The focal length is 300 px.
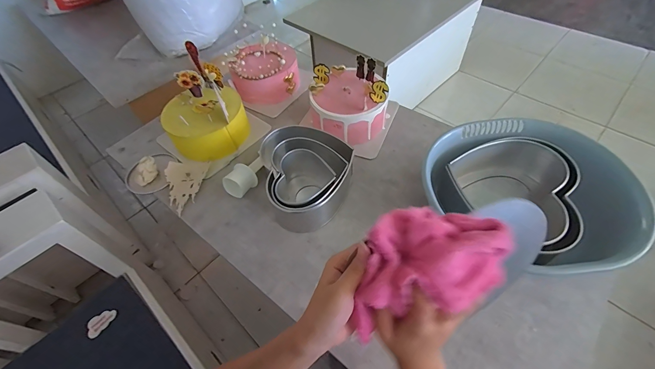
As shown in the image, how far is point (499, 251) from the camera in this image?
0.24 metres

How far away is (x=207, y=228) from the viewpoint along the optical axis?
1.899ft

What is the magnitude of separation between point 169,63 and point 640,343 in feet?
5.35

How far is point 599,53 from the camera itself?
162.4 cm

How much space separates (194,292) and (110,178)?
77.4 centimetres

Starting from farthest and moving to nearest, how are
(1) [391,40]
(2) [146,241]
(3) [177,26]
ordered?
(1) [391,40] → (2) [146,241] → (3) [177,26]

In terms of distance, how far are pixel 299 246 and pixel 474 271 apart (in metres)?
0.36

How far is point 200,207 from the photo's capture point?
60.7cm

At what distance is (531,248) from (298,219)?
0.38 m

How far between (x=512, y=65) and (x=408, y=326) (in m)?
1.96

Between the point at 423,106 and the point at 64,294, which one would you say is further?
the point at 423,106

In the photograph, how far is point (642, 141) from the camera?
4.214 ft

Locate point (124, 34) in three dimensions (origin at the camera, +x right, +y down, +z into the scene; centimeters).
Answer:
(-71.9, -53.1, 104.7)

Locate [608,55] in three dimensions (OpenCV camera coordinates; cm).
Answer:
(152.7, -69.9, 160.8)

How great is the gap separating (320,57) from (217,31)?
0.48 metres

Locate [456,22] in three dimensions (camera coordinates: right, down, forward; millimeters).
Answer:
(518, -647, 1184)

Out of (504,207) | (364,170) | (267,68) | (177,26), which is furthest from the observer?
(177,26)

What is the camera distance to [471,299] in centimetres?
23.6

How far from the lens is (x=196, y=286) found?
3.254 feet

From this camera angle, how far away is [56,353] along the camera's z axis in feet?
2.05

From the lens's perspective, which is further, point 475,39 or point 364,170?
point 475,39

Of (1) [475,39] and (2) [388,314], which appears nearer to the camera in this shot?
(2) [388,314]

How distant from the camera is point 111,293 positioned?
698 mm
